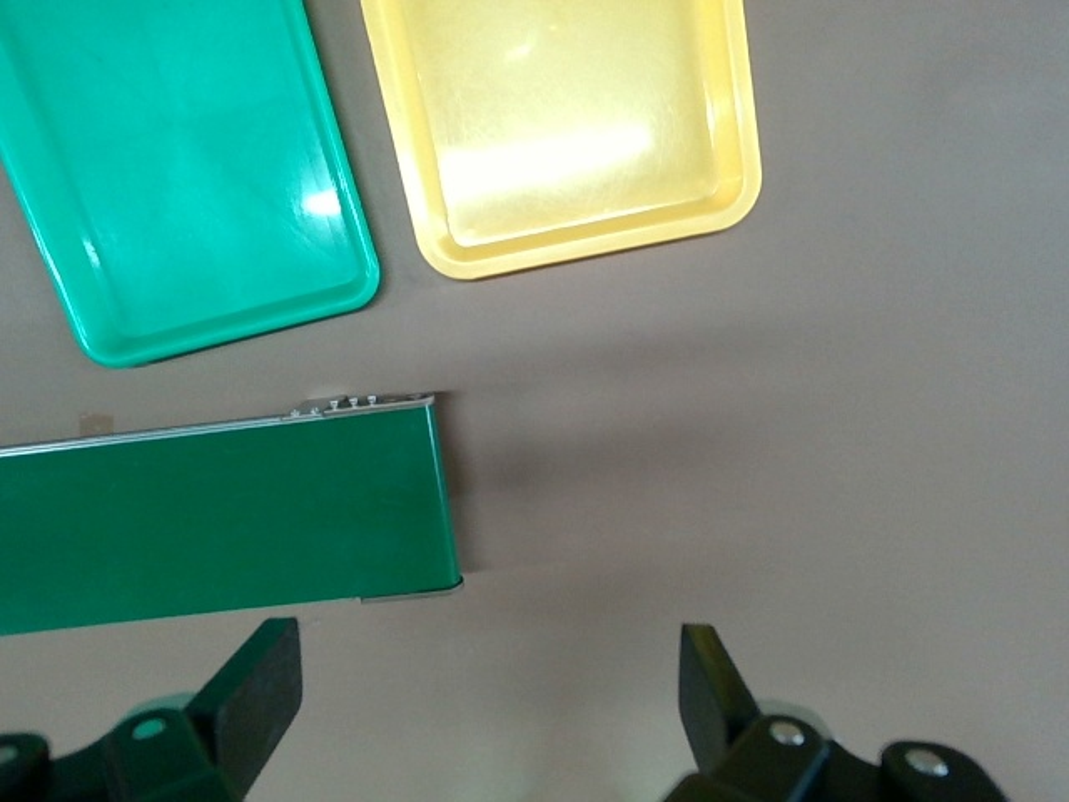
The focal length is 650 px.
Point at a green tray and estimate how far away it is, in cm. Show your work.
Pixel: (172, 151)
Endpoints: (19, 195), (333, 115)
Span in pixels = sqrt((333 - 19)**2 + (195 - 115)**2) = 324 px
Physical span ~ 24.9 cm
Distance = focal length * physical span / span in pixels = 650 * 24.9 / 324 = 50.0 cm
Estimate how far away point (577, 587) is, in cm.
59.3
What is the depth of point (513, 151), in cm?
50.3
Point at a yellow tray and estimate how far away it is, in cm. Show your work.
Pixel: (570, 129)
Endpoints: (394, 142), (751, 102)
Span in pixels = sqrt((751 - 394)**2 + (142 - 102)**2) = 359 px
Physical span ~ 26.6 cm
Distance = focal length * physical span / span in pixels = 650 * 26.6 / 359 = 48.2 cm
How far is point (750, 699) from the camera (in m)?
0.117
